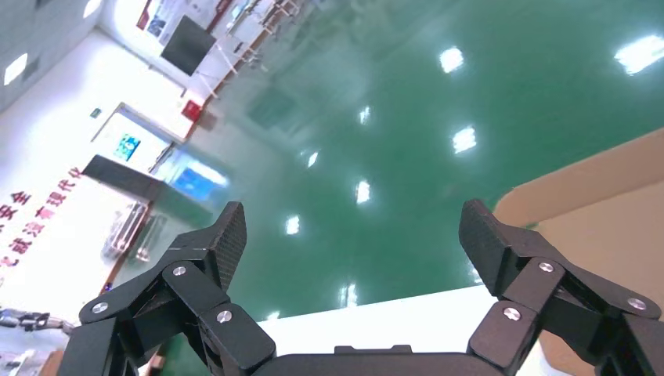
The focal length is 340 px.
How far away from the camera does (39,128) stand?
3.724 metres

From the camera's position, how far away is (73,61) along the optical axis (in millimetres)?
4052

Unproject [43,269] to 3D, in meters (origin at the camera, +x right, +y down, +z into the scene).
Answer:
(-2.971, 0.789, 3.455)

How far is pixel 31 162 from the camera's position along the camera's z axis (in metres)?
3.610

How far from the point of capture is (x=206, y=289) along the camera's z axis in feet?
0.301

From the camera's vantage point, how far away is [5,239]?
3358mm

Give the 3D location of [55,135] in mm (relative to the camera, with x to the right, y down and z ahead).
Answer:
(-3126, -636, 3788)

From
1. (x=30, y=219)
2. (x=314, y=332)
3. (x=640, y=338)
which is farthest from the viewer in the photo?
(x=30, y=219)

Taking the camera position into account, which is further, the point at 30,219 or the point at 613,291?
the point at 30,219

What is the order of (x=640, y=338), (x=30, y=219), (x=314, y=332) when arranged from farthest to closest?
(x=30, y=219) → (x=314, y=332) → (x=640, y=338)

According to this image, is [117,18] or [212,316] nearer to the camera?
[212,316]

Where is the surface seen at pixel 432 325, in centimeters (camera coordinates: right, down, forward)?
(15.8, 21.4, 54.6)

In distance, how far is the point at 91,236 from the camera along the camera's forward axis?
373.1cm

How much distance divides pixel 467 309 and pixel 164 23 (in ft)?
15.050

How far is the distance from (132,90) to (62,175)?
1333mm

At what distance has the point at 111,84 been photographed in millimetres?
4207

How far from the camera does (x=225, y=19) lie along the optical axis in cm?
384.1

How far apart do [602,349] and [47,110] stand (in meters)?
5.064

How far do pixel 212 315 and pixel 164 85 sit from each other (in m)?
5.197

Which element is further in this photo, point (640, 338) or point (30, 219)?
point (30, 219)

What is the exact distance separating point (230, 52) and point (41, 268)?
10.013ft

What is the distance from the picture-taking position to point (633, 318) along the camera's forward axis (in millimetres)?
81
